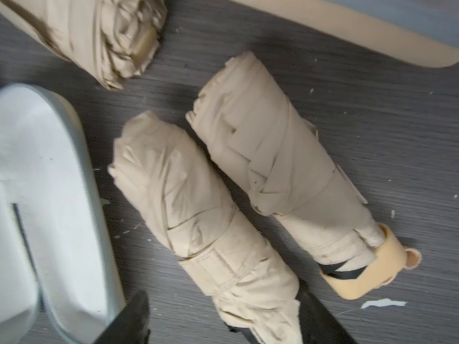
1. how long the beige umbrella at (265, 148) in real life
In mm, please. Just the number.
153
